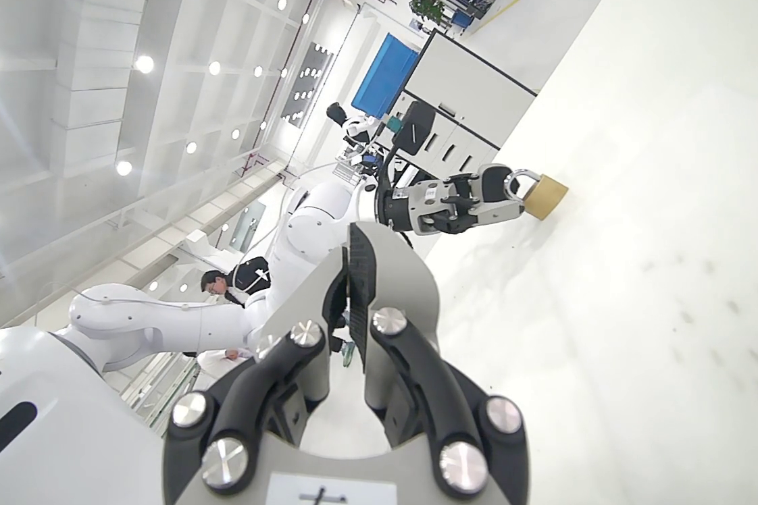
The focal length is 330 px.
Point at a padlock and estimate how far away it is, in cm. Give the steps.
Position in the image: (543, 197)
Opposite edges: (507, 176), (557, 205)
Apparent span = √((557 - 507)² + (205 - 176)²) = 58 px
Actual span ≈ 6.3 cm
Distance = focal length · actual span / apparent span = 330 · 6.3 / 58 = 35.8 cm
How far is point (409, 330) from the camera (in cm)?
8.3
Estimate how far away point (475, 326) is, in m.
0.400
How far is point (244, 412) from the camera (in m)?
0.067
